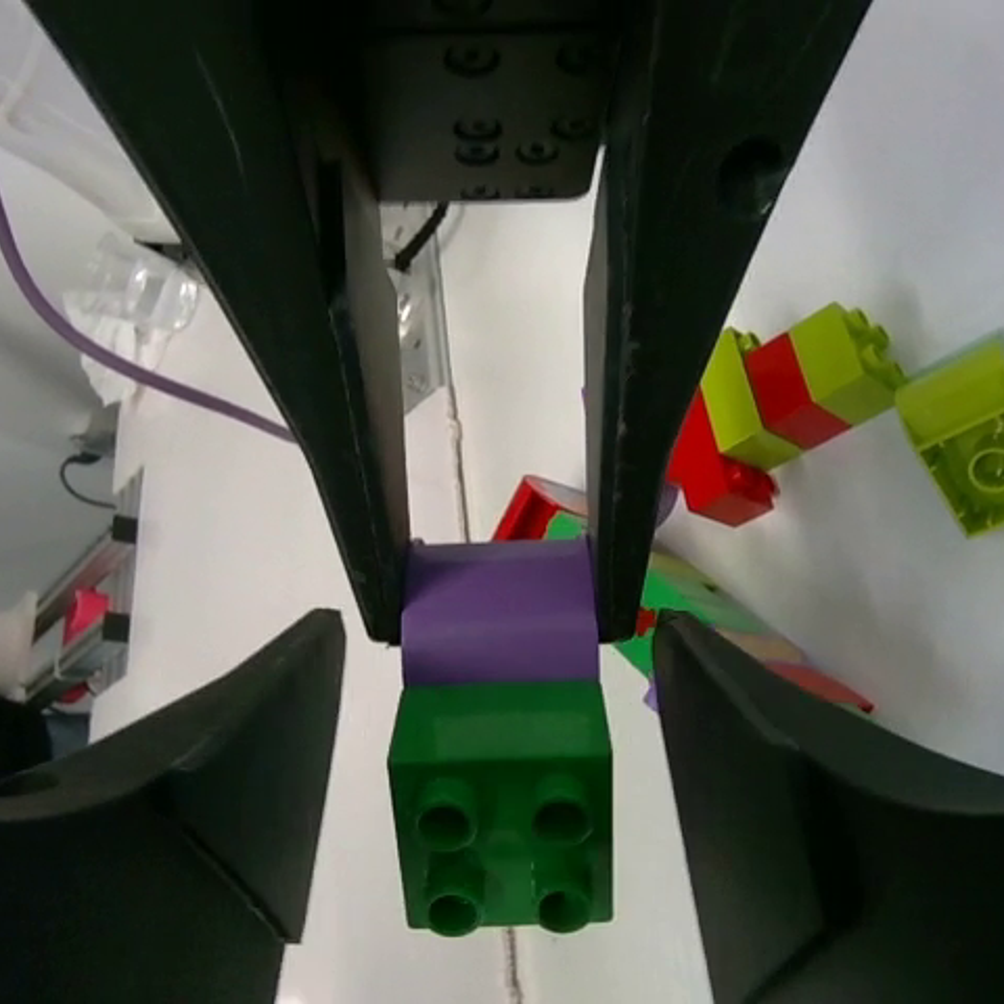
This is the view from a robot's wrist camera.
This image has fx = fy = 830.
**Question:** Is the right half of the image free of the lime brick at (843,350)?
**Answer:** No.

**Question:** If this photo were flipped left to right, which half would the lime brick at (843,350) appear in, right or left?
**Answer:** Left.

**Question:** Would the camera flash's light be weaker by the time it reached the green brick at (500,768) than at the lime brick at (843,350)?
**Answer:** No.

**Question:** If depth is the z coordinate along the optical axis, pointing away from the lens, is the depth of the lime brick at (843,350) lower than that of the purple brick at (500,611)?
**Answer:** No.

